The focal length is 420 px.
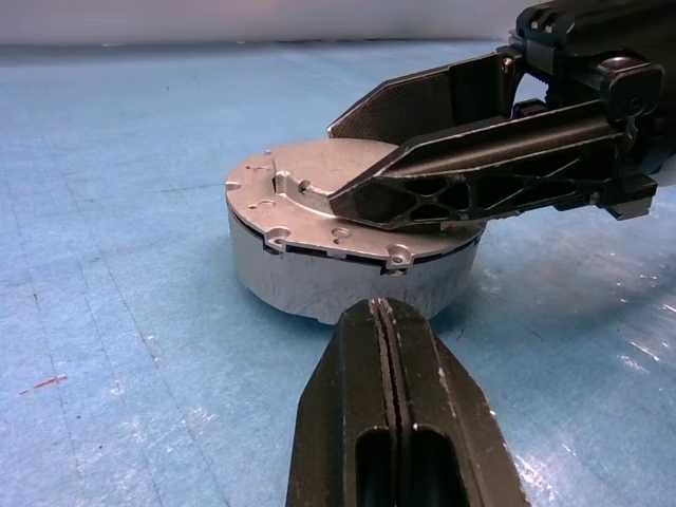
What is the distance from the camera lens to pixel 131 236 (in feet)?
0.588

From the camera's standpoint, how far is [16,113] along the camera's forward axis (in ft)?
0.922

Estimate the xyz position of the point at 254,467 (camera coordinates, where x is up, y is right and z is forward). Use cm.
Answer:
(-5.3, -2.1, 10.4)

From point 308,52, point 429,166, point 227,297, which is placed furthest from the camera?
point 308,52

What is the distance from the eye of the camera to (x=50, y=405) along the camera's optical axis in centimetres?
11.2

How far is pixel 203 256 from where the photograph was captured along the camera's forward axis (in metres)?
0.172

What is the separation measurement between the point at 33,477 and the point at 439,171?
0.122m

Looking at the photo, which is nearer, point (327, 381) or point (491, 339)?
point (327, 381)

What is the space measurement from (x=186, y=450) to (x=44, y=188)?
169 millimetres

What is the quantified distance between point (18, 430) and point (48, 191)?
0.453 ft

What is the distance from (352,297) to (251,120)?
0.751 ft

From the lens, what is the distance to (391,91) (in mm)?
154

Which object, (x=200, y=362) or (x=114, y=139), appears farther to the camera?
(x=114, y=139)

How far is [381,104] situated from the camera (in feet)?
0.515

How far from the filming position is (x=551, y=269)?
0.185 metres

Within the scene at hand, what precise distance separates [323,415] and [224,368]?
7.1cm

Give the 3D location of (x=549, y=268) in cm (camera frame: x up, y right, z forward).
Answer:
(-0.6, 9.5, 18.6)

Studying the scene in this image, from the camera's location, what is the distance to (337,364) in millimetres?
74

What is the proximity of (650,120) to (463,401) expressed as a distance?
101 mm

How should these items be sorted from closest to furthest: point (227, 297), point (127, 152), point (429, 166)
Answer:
point (429, 166) → point (227, 297) → point (127, 152)

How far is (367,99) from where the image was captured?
15.7 centimetres

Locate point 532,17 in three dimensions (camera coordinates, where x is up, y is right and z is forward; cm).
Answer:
(7.5, 6.1, 12.8)

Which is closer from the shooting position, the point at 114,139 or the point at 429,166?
the point at 429,166
